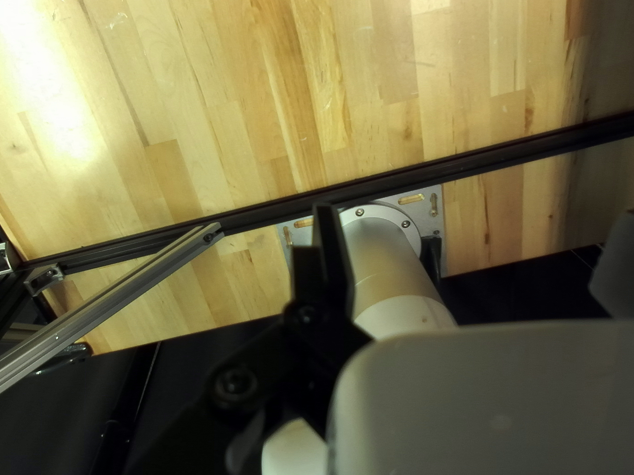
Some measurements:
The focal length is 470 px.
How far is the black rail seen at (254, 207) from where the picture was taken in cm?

Roughly 51.0 centimetres

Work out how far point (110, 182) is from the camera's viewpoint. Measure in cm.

Roughly 47.5 centimetres

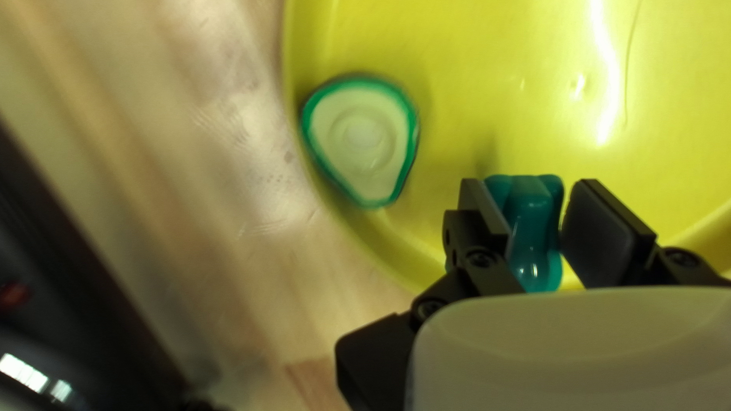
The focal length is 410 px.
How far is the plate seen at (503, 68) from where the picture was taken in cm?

Roughly 17.6 centimetres

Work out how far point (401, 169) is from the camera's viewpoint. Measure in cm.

Roughly 17.9 centimetres

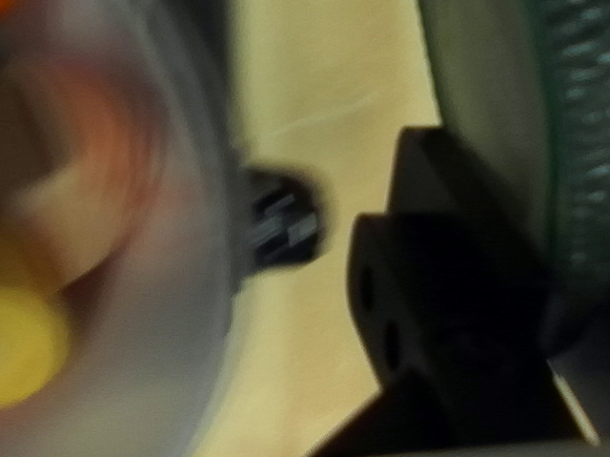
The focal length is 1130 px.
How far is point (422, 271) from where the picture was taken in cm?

Roughly 13.7 centimetres

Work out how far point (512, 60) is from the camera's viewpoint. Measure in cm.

Roughly 12.4 centimetres

